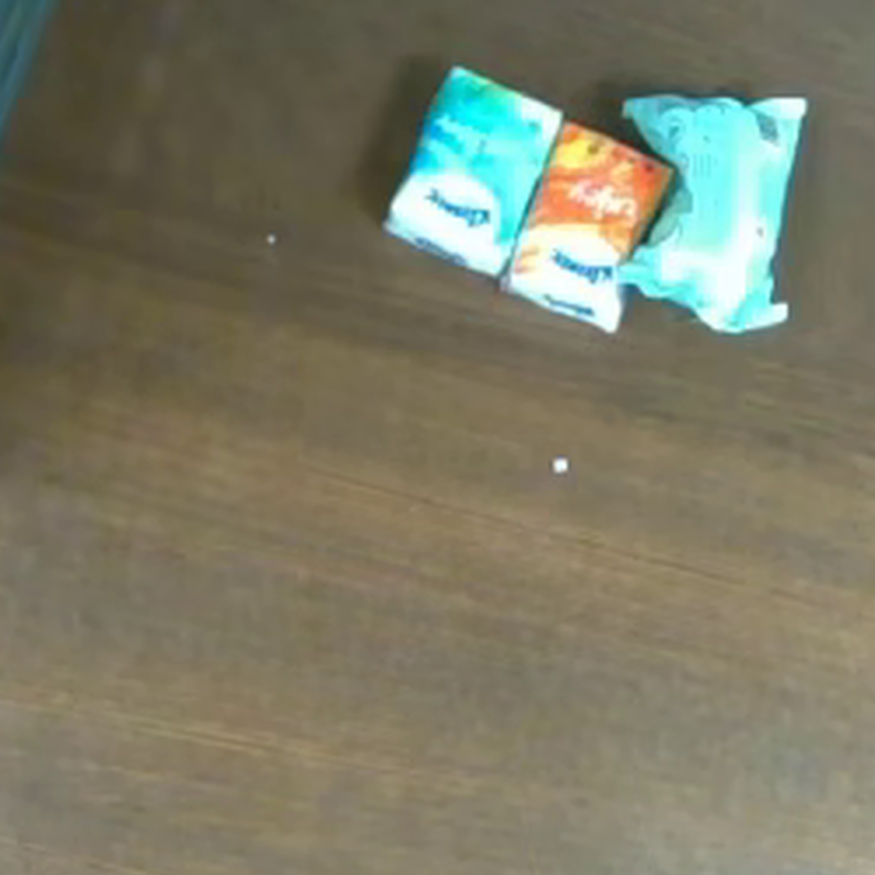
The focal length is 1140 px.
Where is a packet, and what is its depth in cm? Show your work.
Location: (603, 187)
Opposite edges: (559, 308), (620, 145)
Apparent size = √((620 − 559)² + (308 − 145)²) = 174 px
Physical size ≈ 7.4 cm
Distance = focal length × physical size / apparent size = 1140 × 7.4 / 174 = 48.5 cm
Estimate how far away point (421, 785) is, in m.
0.433
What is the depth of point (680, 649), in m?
0.467
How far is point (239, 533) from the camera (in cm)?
44.1
